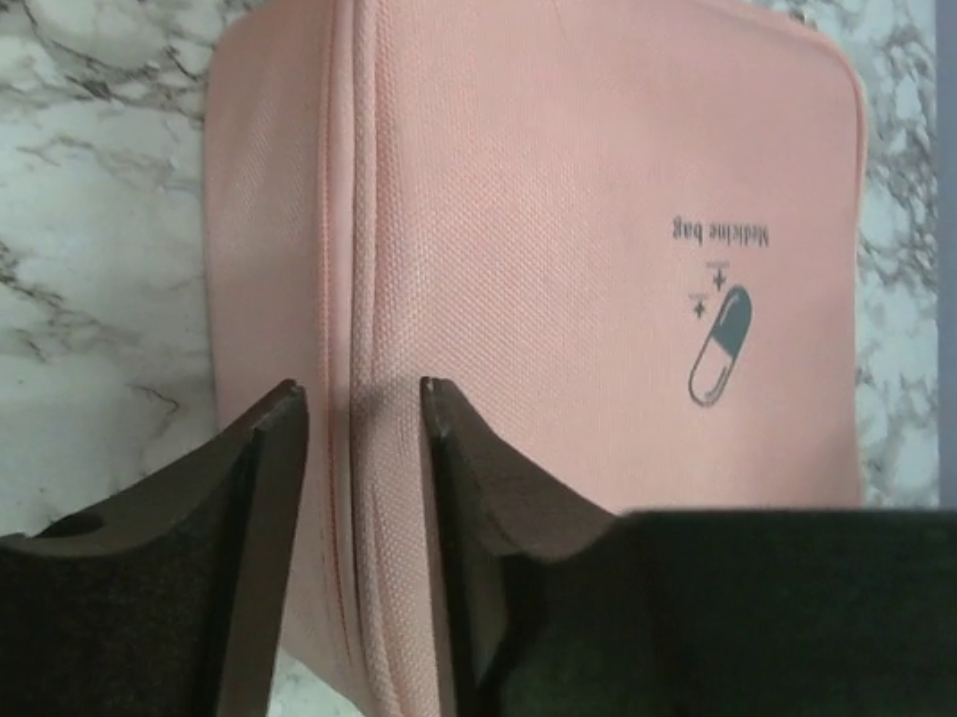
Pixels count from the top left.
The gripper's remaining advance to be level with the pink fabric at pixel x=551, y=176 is 5 centimetres.
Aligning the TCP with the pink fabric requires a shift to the right.
